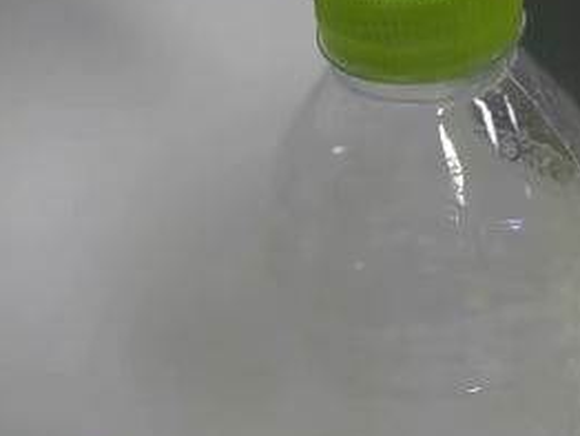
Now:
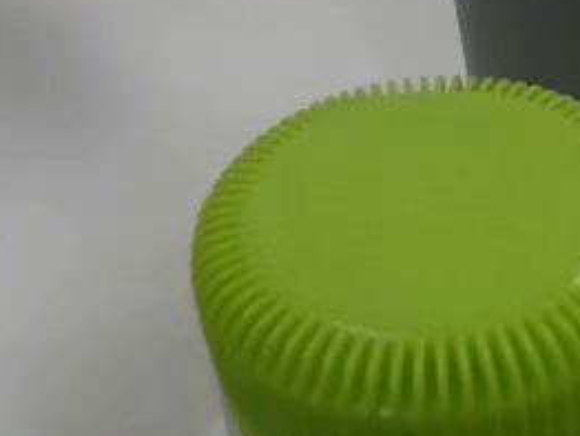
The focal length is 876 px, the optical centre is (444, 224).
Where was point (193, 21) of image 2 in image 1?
out of view
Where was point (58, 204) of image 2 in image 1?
[106, 124]
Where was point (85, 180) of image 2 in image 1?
[127, 104]
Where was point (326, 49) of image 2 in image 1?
out of view
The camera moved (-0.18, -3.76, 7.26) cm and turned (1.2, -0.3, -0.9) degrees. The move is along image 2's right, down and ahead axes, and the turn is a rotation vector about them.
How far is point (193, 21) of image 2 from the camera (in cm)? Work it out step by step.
In image 1: out of view, so can't triangulate
Depth by eye ~ 51.4 cm
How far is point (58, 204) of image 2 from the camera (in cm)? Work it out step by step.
In image 1: (106, 124)
Lens distortion: small
Corrected for the turn = (106, 124) rotated by (-1.2, 0.3, 0.9) degrees = (113, 137)
Disparity in y = 137 - 204 = -67 px
Pixels from centre = 137 - 224 = -87 px
Depth = (focal length * move down - pixels from centre * move ahead) / disparity = (876 * (-3.76) - (-87) * 7.26) / (-67) = (-3293.76 - (-631.62)) / (-67) = -2662.14 / (-67) = 39.7 cm
